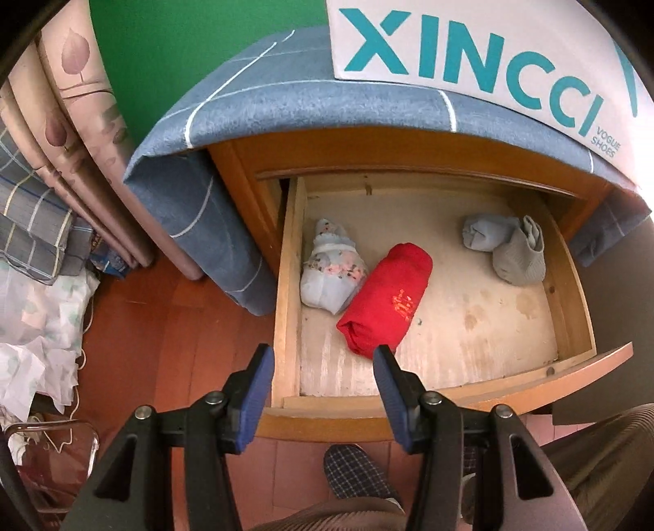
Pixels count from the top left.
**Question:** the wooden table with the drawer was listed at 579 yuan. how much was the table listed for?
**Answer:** it was listed for 579 yuan.

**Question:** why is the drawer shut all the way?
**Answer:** it isn't, the drawer is open

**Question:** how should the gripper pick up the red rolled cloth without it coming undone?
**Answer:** grip it gently around the middle and lift it straight up so it stays rolled.

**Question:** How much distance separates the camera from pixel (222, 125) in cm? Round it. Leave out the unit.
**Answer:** 9

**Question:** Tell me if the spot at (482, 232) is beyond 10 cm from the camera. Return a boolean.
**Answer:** true

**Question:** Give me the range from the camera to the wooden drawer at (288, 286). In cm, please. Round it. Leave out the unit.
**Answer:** 24

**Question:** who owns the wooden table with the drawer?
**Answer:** can't tell from the photo

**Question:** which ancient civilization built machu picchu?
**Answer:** the inca

